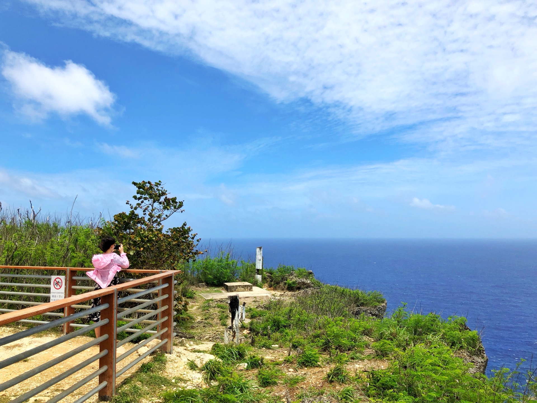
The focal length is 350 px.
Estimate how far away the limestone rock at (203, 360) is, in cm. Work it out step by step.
Edges: (194, 359), (214, 359)
True span ≈ 32.2 cm
Span in pixels = 214 - 194 = 20 px
Distance = focal length · true span / span in pixels = 350 · 32.2 / 20 = 563.5 cm
